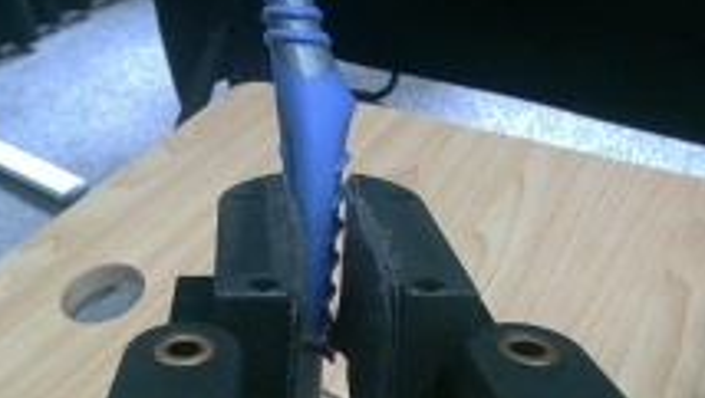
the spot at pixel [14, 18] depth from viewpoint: 209.8 centimeters
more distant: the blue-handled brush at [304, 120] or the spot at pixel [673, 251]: the spot at pixel [673, 251]
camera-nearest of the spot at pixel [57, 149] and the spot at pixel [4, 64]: the spot at pixel [57, 149]
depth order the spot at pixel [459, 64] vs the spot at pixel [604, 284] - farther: the spot at pixel [459, 64]
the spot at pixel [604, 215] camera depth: 43.4 centimeters
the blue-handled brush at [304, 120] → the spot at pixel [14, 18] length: 232.1 centimeters
